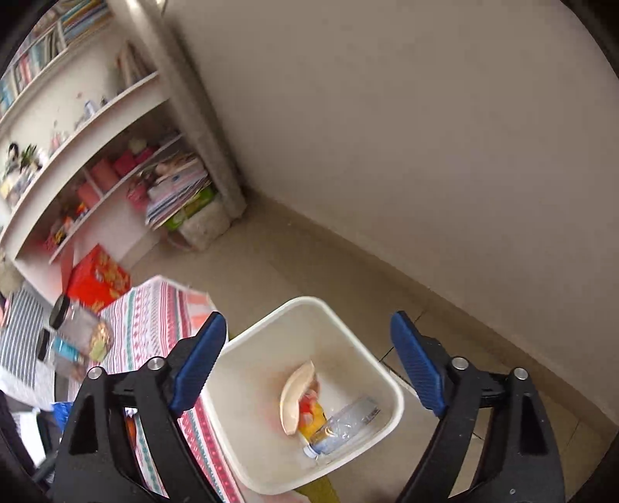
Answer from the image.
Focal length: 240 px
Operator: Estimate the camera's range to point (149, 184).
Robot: The scene depth at point (149, 184) is 30.8 inches.
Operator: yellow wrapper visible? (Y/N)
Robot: Y
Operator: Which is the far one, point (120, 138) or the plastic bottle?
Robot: Seen from the camera, of point (120, 138) and the plastic bottle the further one is point (120, 138).
